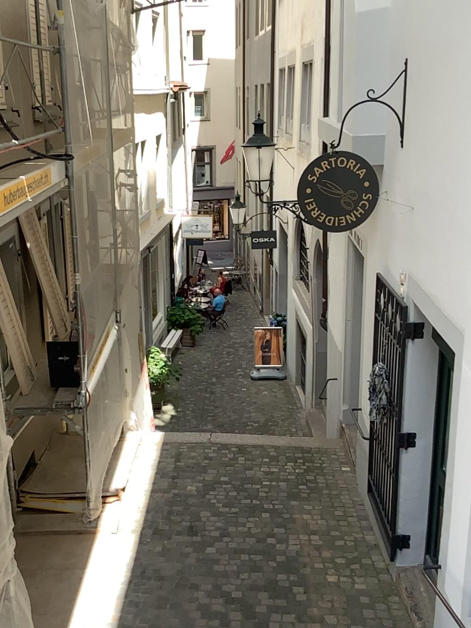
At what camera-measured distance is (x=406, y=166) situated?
4.91 m

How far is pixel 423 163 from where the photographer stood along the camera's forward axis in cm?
452

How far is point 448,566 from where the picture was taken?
4248mm

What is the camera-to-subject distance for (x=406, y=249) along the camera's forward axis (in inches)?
194

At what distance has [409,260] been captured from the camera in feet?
16.0

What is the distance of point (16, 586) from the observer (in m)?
4.04

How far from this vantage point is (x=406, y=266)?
495 cm

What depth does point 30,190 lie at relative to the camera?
15.2 ft

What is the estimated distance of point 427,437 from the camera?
15.2 feet
